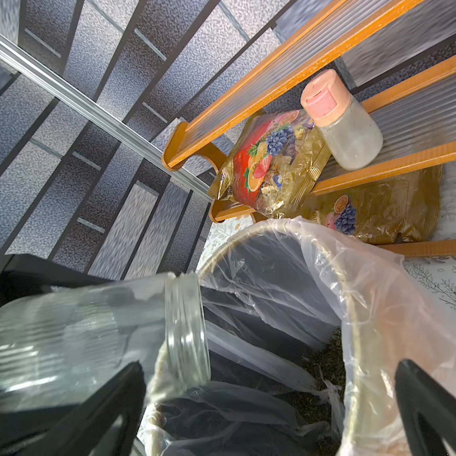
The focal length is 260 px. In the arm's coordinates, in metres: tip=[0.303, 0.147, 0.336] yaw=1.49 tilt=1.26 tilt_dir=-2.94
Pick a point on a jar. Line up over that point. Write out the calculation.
Jar: pixel (348, 127)
Where the gripper would land: (347, 398)
Offset right in the image ≈ 0.033 m
Offset up in the image ≈ 0.263 m
Image right, in the arm's axes = (cos(yaw), sin(yaw)) = (cos(1.49), sin(1.49)) = (0.081, 0.997)
Image up, in the arm's axes = (-sin(yaw), cos(yaw)) = (-0.997, 0.081)
Move = offset right × image right + offset up × image up = 0.033 × (0.081, 0.997) + 0.263 × (-0.997, 0.081) = (-0.260, 0.054) m
Target = tip + move = (0.303, 0.147) + (-0.260, 0.054) = (0.043, 0.201) m
Length of the move = √((-0.260)² + 0.054²) = 0.266 m
Lined up before the move (within 0.02 m)? 0.266 ≥ 0.02, so no
